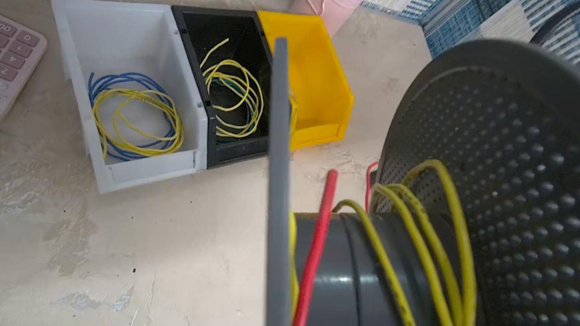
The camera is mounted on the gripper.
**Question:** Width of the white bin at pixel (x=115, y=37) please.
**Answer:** around 12 centimeters

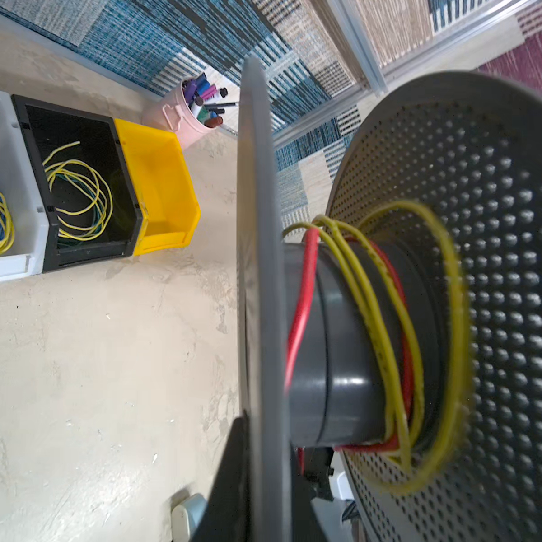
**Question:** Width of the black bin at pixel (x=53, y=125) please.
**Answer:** around 12 centimeters

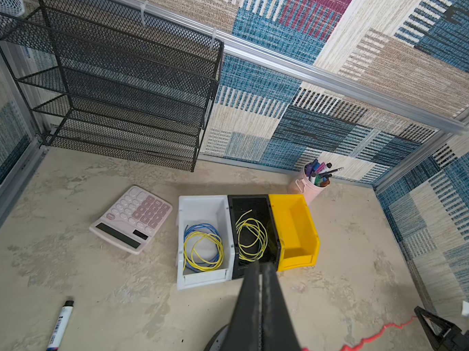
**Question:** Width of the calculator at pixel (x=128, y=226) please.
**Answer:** around 12 centimeters

